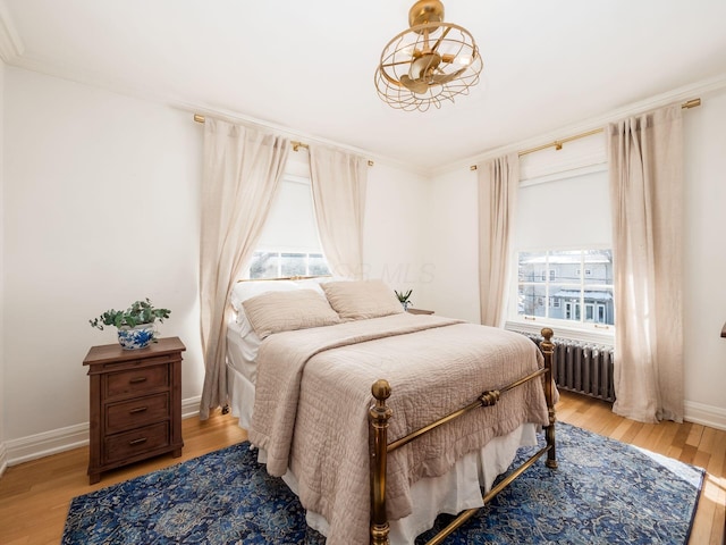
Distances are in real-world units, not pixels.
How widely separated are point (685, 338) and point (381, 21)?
10.3ft

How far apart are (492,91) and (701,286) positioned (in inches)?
85.2

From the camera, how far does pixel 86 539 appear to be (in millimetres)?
1411

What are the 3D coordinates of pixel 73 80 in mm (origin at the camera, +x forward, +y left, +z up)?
(2189, 1989, 1319)

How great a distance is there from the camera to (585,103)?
2.63 metres

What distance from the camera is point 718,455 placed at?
2.02 m

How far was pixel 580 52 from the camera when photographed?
2010 millimetres

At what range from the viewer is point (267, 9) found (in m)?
1.68

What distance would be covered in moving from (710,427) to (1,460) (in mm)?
4741

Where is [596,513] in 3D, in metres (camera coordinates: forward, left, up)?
(1.55, -1.14, -1.17)

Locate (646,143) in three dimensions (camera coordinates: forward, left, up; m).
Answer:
(2.54, -2.25, 1.02)

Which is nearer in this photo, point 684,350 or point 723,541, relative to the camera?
point 723,541

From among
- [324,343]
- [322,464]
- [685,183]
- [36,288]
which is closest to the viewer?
[322,464]

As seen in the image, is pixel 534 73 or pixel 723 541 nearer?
pixel 723 541

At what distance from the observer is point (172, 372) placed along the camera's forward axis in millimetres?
2051

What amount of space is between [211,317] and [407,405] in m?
1.99

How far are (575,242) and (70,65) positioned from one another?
14.1 ft

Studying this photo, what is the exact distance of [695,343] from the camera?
244 centimetres

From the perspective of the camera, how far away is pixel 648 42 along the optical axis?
192 cm

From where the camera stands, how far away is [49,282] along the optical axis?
212cm

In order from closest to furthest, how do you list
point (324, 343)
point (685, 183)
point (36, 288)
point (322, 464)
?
point (322, 464)
point (324, 343)
point (36, 288)
point (685, 183)

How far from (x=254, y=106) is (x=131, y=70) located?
32.8 inches

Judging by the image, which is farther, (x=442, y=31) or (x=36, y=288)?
(x=36, y=288)
